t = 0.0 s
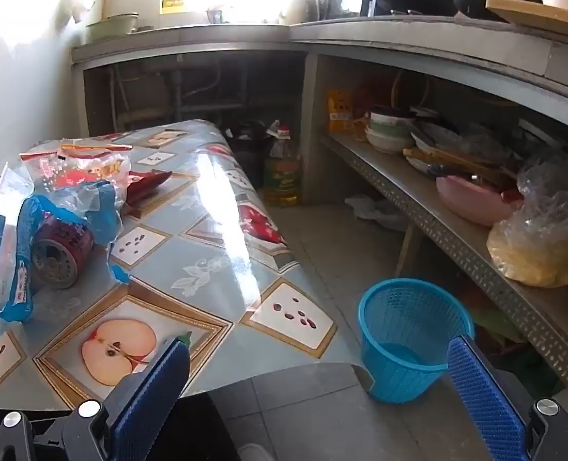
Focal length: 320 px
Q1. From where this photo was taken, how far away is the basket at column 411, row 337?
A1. 71.6 centimeters.

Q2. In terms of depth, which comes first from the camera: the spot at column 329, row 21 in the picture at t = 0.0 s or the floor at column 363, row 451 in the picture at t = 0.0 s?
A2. The floor at column 363, row 451 in the picture at t = 0.0 s.

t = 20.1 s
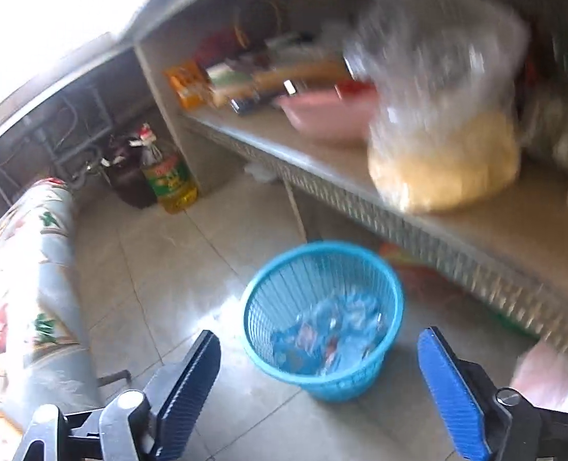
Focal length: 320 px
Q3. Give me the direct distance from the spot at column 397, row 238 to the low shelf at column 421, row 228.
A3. 5.2 centimeters.

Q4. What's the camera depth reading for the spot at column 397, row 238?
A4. 36.7 centimeters.

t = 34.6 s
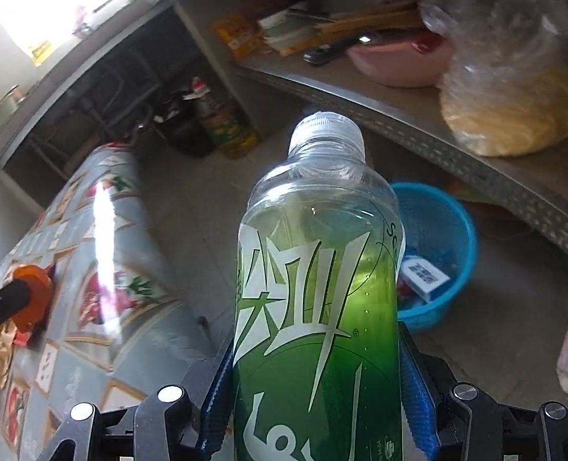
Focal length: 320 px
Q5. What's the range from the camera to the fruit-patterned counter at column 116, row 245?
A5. 34.3 centimeters.

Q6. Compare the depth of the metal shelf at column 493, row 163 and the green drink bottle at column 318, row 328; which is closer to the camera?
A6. The green drink bottle.

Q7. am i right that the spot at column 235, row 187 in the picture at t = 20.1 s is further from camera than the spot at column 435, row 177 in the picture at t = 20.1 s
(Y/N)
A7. Y.

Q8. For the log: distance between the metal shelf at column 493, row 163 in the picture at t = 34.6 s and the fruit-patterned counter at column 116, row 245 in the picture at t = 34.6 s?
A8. 44.8 centimeters.

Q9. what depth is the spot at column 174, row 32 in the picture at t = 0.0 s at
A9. 103.6 centimeters.

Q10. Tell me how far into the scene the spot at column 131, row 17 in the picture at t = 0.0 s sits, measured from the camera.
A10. 102.0 centimeters.

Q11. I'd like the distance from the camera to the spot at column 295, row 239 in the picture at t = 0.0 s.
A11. 116.0 centimeters.

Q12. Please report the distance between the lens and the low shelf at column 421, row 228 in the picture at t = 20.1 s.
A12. 31.8 centimeters.

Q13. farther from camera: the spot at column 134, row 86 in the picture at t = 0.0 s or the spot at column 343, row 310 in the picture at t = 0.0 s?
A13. The spot at column 134, row 86 in the picture at t = 0.0 s.

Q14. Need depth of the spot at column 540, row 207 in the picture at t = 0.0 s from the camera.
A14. 38.2 centimeters.

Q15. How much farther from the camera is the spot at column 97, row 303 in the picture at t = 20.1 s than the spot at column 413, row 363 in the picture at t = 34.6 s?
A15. 83.9 centimeters.

